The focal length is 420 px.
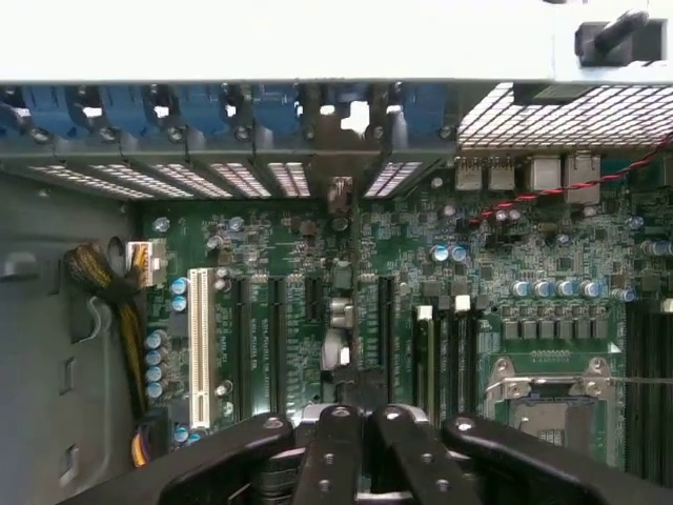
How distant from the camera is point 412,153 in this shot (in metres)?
0.13

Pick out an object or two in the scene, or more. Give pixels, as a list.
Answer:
- gpu (339,316)

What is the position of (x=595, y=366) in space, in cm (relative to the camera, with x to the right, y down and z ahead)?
(15.1, 6.3, 23.7)

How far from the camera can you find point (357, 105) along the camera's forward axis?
12.5cm

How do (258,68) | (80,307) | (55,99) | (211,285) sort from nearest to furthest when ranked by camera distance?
(258,68) < (55,99) < (80,307) < (211,285)

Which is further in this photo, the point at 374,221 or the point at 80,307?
the point at 374,221

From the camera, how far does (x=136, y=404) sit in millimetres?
226

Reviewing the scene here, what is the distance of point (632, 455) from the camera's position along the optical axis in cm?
23.8

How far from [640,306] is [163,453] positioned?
278 millimetres

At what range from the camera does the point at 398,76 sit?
85 millimetres

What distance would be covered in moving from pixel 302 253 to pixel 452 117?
0.13m

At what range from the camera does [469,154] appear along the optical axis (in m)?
0.21

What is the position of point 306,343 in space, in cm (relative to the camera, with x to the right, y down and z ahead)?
(-1.6, 4.8, 23.4)

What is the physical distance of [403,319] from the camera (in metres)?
0.23

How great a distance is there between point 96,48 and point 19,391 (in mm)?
130

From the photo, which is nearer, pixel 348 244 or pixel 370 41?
pixel 370 41

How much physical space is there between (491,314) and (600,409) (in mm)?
85

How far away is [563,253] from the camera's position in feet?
0.78
